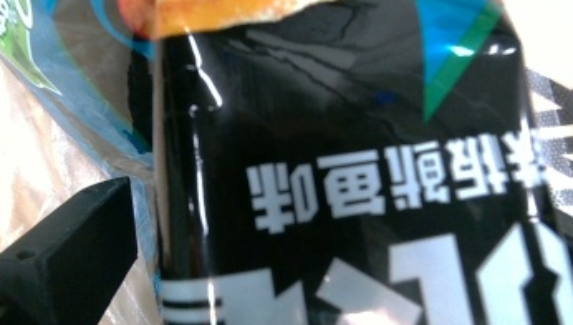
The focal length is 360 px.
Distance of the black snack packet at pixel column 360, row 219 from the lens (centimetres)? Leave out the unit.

3.6

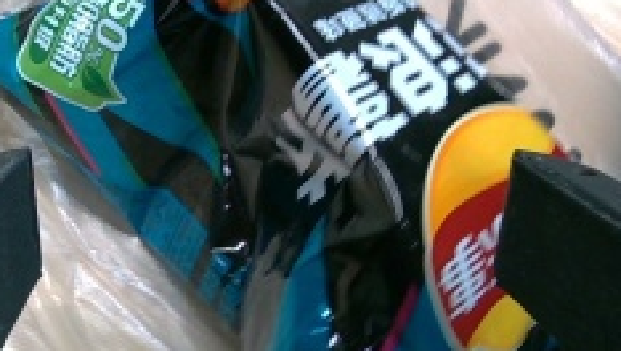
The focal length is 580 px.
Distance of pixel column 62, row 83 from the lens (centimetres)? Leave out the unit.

16.0

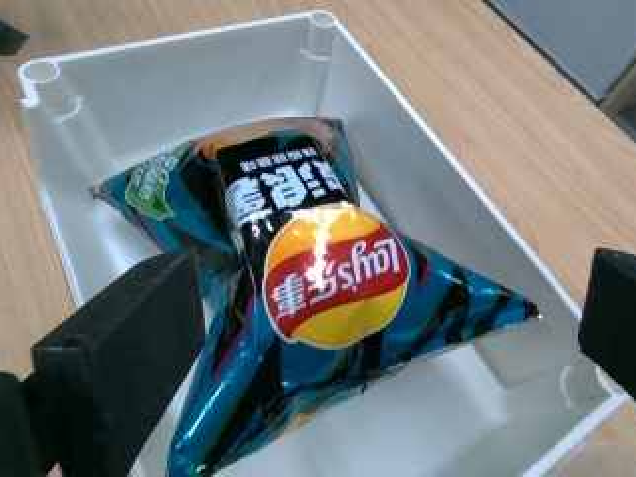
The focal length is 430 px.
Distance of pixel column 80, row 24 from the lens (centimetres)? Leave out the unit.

37.2

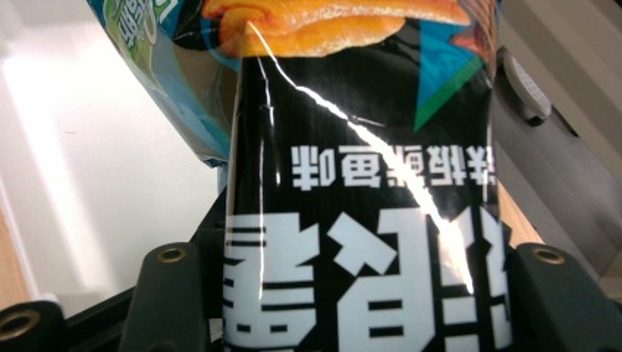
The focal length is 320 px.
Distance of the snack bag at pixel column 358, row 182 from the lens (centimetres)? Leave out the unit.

6.4

